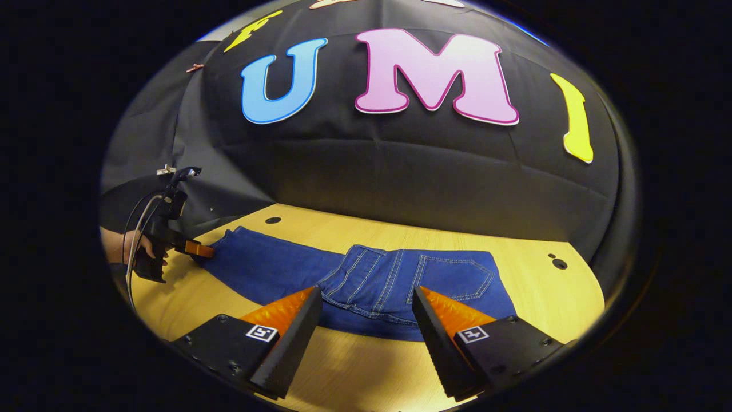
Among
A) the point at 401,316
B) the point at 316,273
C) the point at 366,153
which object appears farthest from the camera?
the point at 366,153

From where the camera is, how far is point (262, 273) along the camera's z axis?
0.285 m

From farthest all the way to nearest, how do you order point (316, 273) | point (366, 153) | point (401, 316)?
point (366, 153) → point (316, 273) → point (401, 316)

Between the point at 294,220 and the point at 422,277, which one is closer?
the point at 422,277

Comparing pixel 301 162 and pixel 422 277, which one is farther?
pixel 301 162

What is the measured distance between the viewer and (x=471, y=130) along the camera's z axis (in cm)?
30.3

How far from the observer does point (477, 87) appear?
0.240 metres

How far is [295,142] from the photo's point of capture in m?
0.445

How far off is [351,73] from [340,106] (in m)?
0.101

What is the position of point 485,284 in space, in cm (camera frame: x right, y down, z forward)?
(18.7, 13.3, 22.3)

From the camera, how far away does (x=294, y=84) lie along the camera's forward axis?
1.078ft

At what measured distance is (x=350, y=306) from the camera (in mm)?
233

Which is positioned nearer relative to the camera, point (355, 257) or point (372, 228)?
point (355, 257)

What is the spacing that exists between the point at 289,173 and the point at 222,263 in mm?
355

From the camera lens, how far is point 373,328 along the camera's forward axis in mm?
199

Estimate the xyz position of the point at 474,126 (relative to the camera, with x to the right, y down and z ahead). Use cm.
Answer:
(22.3, -19.7, 29.5)

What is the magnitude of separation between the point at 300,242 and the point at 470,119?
19.52 inches

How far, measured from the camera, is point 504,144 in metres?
0.288

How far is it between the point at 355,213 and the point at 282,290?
0.338 metres

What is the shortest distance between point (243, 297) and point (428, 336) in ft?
0.980

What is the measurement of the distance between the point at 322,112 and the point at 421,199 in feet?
1.145

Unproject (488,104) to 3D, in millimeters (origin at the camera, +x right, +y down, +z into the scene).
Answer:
(249, -248, 253)

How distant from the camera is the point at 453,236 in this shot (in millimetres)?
454
